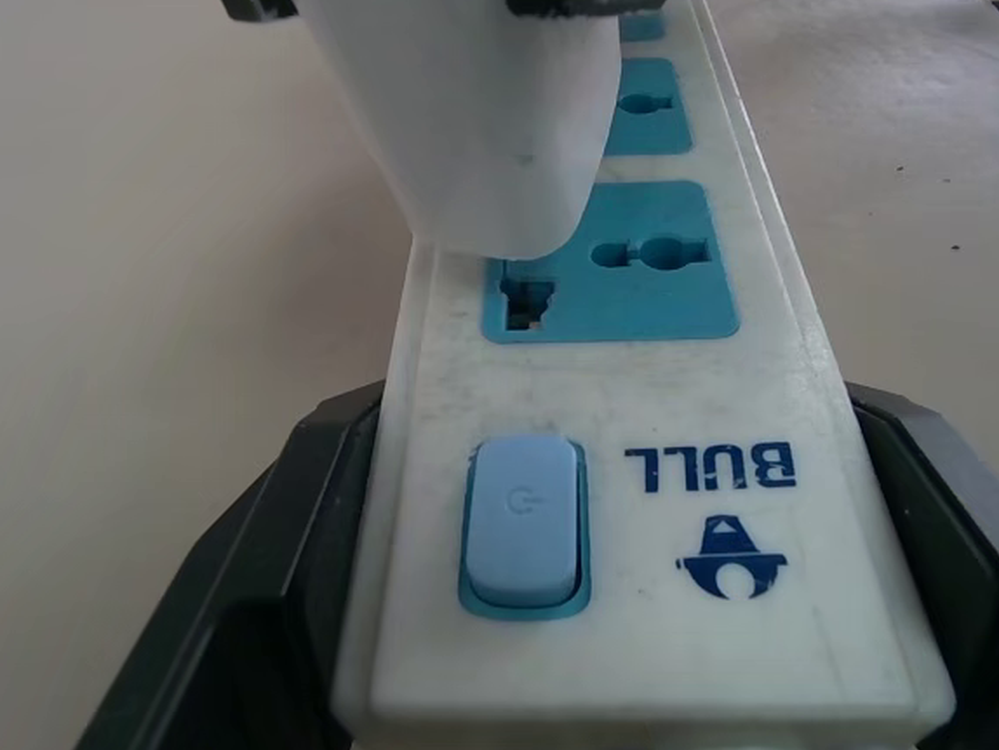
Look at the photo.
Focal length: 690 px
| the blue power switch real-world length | 0.018 m |
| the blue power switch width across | 0.011 m |
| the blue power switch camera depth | 0.068 m |
